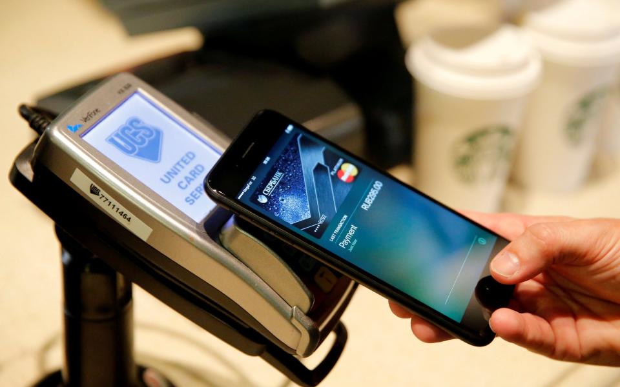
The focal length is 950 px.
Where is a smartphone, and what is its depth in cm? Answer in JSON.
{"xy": [362, 224], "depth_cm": 44.6}
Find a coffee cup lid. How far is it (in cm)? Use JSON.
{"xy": [476, 62], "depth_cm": 62.0}
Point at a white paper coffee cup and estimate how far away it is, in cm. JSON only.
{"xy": [469, 110], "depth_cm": 62.3}
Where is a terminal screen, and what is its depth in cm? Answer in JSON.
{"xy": [157, 152], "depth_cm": 43.8}
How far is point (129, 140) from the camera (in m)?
0.432
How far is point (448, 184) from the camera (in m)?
0.673
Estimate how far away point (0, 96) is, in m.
0.758
